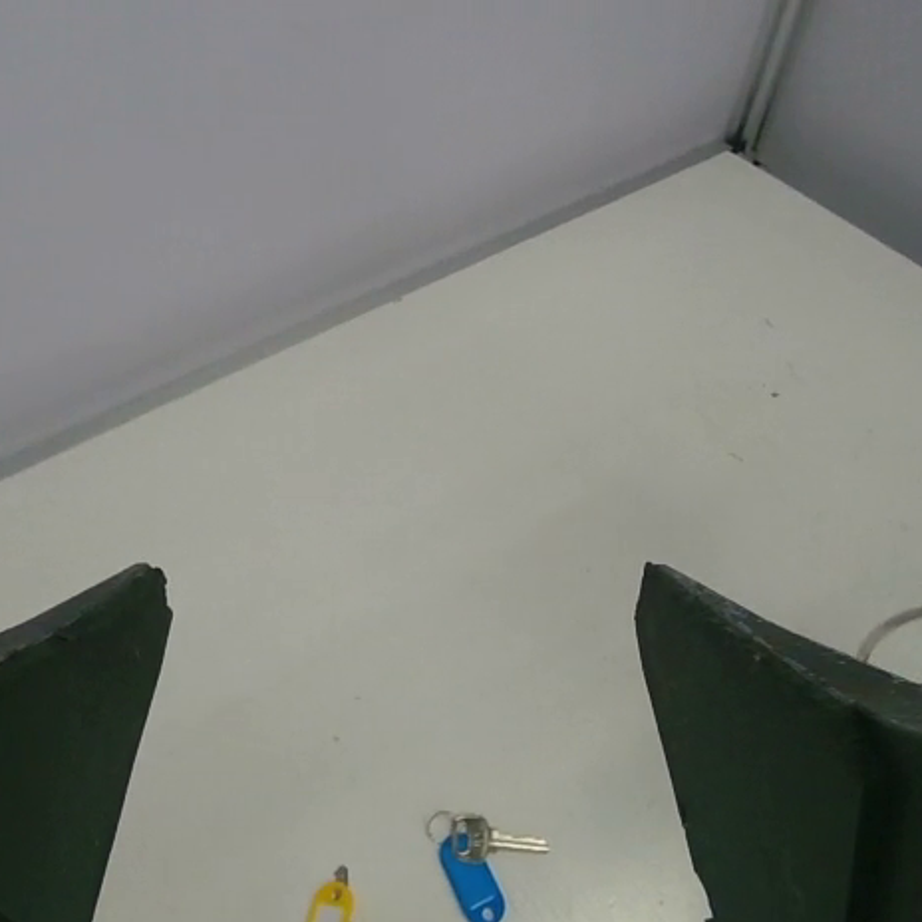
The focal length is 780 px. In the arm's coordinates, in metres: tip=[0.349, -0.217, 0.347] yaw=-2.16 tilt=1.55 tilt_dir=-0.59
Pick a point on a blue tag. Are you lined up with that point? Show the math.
Blue tag: pixel (471, 879)
Going straight down, the gripper lands at: (423, 905)
Gap right in the picture ≈ 0.026 m
Gap up in the picture ≈ 0.012 m
Picture right, in the arm's axes = (cos(yaw), sin(yaw)) = (cos(-2.16), sin(-2.16)) = (-0.556, -0.831)
Picture up, in the arm's axes = (-sin(yaw), cos(yaw)) = (0.831, -0.556)
Move = gap right * picture right + gap up * picture up = 0.026 * (-0.556, -0.831) + 0.012 * (0.831, -0.556) = (-0.004, -0.028) m
Goal = tip + move = (0.349, -0.217) + (-0.004, -0.028) = (0.345, -0.245) m
Length of the move = sqrt((-0.004)^2 + (-0.028)^2) = 0.028 m
Lined up (within 0.02 m)? 0.028 >= 0.02, so no
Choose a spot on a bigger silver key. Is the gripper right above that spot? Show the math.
Bigger silver key: pixel (475, 839)
Going straight down, the gripper lands at: (423, 905)
Gap right in the picture ≈ 0.029 m
Gap up in the picture ≈ 0.031 m
Picture right, in the arm's axes = (cos(yaw), sin(yaw)) = (cos(-2.16), sin(-2.16)) = (-0.556, -0.831)
Picture up, in the arm's axes = (-sin(yaw), cos(yaw)) = (0.831, -0.556)
Move = gap right * picture right + gap up * picture up = 0.029 * (-0.556, -0.831) + 0.031 * (0.831, -0.556) = (0.010, -0.041) m
Goal = tip + move = (0.349, -0.217) + (0.010, -0.041) = (0.359, -0.258) m
Length of the move = sqrt(0.010^2 + (-0.041)^2) = 0.042 m
Lined up (within 0.02 m)? 0.042 >= 0.02, so no
